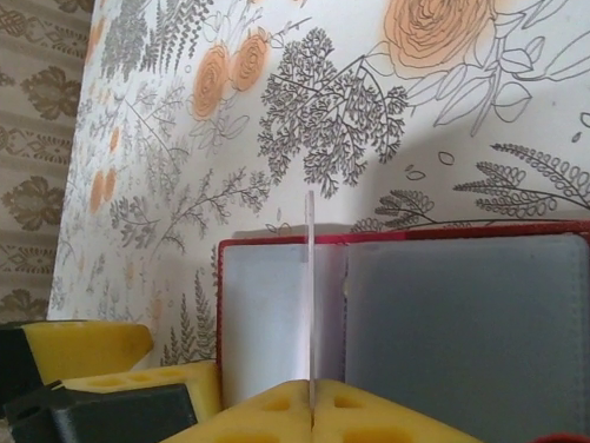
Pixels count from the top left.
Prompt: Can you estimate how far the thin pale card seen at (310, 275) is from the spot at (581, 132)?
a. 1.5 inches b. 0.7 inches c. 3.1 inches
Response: c. 3.1 inches

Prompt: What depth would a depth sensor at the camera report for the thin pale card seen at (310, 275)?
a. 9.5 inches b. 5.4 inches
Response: b. 5.4 inches

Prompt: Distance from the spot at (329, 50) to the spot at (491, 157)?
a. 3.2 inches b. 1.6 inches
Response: a. 3.2 inches

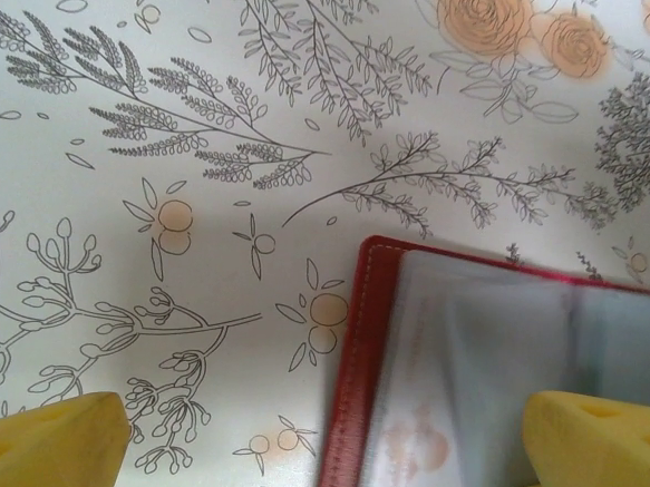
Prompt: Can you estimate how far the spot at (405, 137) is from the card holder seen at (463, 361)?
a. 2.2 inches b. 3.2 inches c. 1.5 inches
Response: b. 3.2 inches

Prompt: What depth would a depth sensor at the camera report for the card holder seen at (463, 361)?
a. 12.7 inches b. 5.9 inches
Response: b. 5.9 inches

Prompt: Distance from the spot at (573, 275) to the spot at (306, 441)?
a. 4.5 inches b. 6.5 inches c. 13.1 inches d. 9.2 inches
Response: a. 4.5 inches

